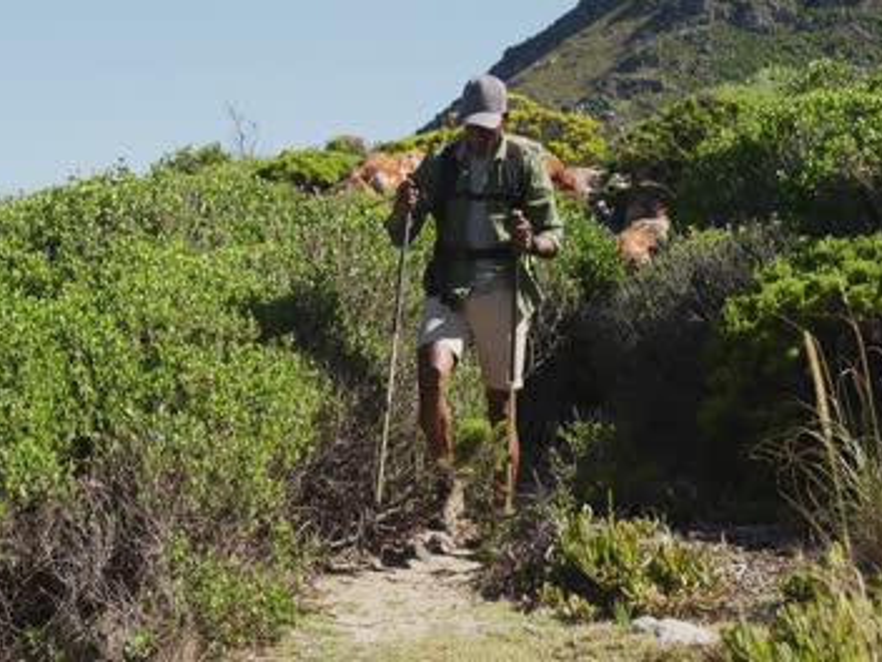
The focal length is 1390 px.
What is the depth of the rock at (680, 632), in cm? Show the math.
Endpoints: (629, 626), (720, 636)
Real size ≈ 36.6 cm
Size in the image = √((720 - 629)² + (636 - 626)²) = 92 px
Distance = focal length × real size / size in the image = 1390 × 36.6 / 92 = 553.0 cm
